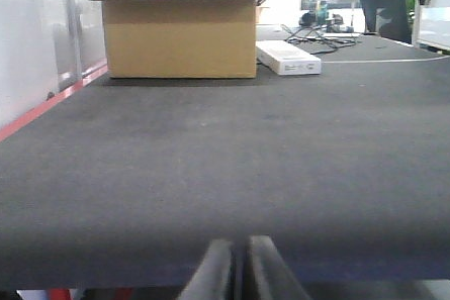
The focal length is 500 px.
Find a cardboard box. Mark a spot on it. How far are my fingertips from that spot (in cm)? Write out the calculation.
Where the fingertips would meet: at (244, 272), depth ≈ 12.0 cm
Cardboard box: at (159, 36), depth ≈ 148.4 cm
Forward = object depth - fingertip depth = 148.4 - 12.0 = 136.4 cm
Right of the fingertips ≈ -24.9 cm
Down from the fingertips ≈ -35.9 cm
Distance = sqrt(forward^2 + right^2 + down^2) = sqrt(136.4^2 + (-24.9)^2 + (-35.9)^2) = 143.2 cm
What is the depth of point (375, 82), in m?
1.439
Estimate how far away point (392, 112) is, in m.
1.095
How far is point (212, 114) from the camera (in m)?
1.088
